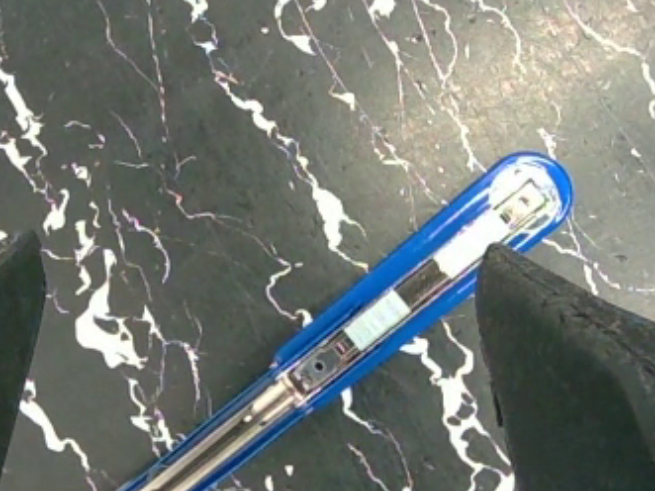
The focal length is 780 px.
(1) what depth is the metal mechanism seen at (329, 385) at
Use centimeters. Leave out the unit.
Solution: 33.4
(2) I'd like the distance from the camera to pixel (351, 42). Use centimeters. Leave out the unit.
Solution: 35.1
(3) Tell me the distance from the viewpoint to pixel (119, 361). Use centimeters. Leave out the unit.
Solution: 37.7
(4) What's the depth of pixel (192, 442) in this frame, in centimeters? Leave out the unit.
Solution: 35.2
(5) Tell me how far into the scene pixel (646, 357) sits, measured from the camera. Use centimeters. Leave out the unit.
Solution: 9.3
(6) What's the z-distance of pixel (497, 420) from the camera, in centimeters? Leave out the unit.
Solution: 33.0
